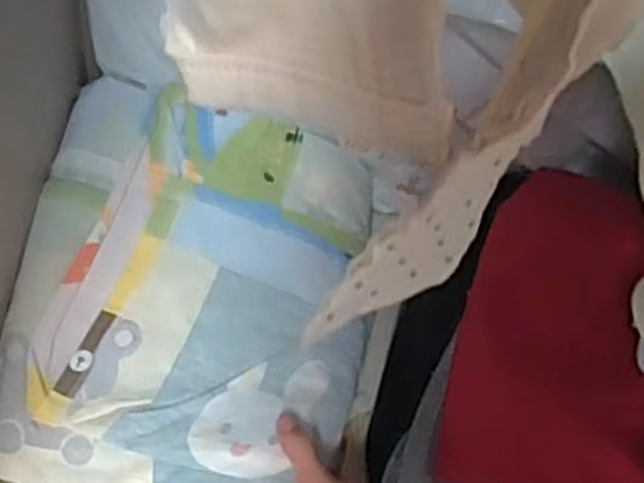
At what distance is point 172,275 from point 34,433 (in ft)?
0.523

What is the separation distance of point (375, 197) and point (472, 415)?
0.248 meters

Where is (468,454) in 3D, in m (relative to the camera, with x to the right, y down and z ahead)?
(0.096, 0.142, 0.549)

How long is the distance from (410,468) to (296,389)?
99 millimetres

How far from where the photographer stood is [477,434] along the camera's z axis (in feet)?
1.786

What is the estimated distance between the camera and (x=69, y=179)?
625 millimetres

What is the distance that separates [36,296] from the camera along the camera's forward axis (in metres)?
0.587

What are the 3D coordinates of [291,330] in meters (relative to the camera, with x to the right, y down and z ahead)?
(-0.023, 0.068, 0.621)

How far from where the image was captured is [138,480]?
553mm

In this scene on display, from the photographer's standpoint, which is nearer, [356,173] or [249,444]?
[249,444]

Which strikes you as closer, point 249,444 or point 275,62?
point 275,62

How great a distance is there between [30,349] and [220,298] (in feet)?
0.491

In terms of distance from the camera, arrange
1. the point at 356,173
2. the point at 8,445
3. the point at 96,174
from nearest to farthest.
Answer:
the point at 8,445, the point at 96,174, the point at 356,173

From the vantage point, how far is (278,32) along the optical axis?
17.1cm

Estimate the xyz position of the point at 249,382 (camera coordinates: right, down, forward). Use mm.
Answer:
(-53, 104, 596)

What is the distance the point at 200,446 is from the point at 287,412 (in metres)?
0.069

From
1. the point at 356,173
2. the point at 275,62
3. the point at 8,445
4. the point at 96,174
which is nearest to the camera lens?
the point at 275,62

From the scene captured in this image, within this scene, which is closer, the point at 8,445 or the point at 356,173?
the point at 8,445

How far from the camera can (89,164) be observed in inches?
24.95

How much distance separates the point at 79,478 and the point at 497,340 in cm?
30.2

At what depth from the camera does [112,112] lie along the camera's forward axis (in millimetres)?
652

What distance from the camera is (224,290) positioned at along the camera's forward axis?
0.630 meters

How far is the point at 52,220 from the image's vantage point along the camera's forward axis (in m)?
0.609
